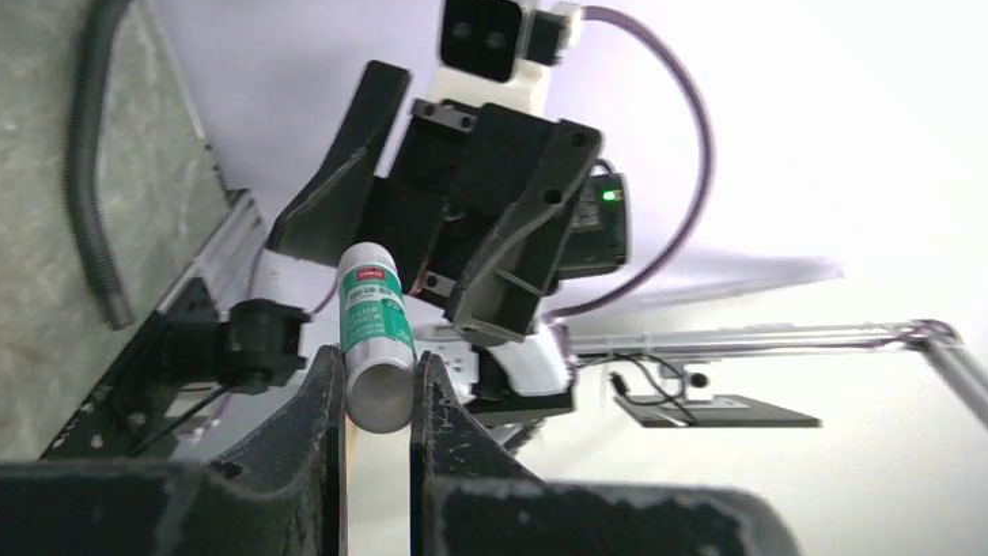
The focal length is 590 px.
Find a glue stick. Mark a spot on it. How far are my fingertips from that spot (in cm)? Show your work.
Where the fingertips would meet: at (391, 360), depth ≈ 14.9 cm
Glue stick: at (375, 325), depth ≈ 14.7 cm
Forward = object depth - fingertip depth = 14.7 - 14.9 = -0.2 cm
Right of the fingertips ≈ -0.4 cm
Down from the fingertips ≈ -0.9 cm
Distance = sqrt(forward^2 + right^2 + down^2) = sqrt((-0.2)^2 + (-0.4)^2 + (-0.9)^2) = 1.0 cm
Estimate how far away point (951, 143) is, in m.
0.78
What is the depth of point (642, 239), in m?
0.86
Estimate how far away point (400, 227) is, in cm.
28.4
